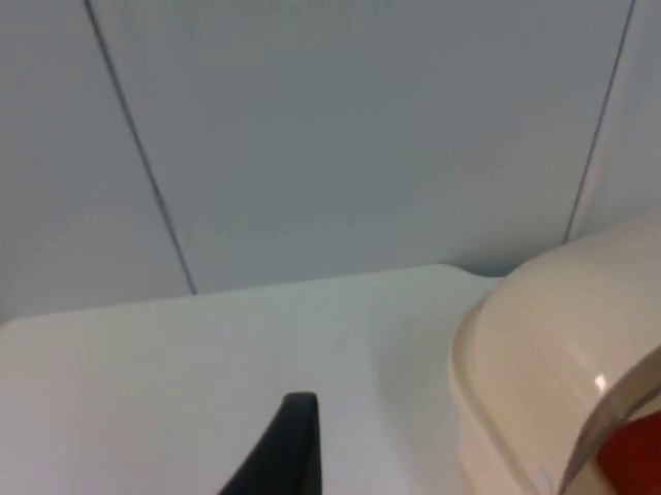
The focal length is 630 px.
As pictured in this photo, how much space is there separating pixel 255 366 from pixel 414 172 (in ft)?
0.772

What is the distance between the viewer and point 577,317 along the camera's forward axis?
35.4 centimetres

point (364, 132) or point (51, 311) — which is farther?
point (51, 311)

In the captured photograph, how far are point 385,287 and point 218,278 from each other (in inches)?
6.86

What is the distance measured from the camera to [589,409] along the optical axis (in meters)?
0.329

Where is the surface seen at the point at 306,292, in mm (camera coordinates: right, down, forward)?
(-30, 35, 665)

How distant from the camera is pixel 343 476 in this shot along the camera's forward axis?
0.518 meters

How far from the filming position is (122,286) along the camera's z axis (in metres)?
0.645

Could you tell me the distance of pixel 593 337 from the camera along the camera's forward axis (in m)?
0.340

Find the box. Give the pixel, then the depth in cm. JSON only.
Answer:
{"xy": [537, 361], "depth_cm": 37.2}

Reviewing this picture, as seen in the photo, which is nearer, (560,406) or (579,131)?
(560,406)

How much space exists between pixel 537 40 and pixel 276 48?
0.201 meters

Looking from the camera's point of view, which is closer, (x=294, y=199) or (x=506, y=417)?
(x=506, y=417)

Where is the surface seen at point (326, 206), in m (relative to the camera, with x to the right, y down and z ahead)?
(-0.007, -0.049, 0.597)

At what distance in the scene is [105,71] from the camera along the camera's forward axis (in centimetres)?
47.2

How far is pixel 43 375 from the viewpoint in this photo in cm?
61.1

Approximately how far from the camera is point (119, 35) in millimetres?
453

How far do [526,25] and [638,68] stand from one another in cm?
11.5
